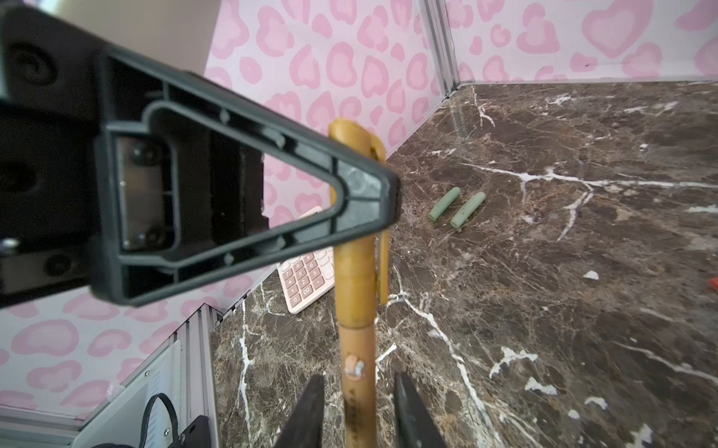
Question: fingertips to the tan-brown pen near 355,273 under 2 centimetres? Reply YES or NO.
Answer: NO

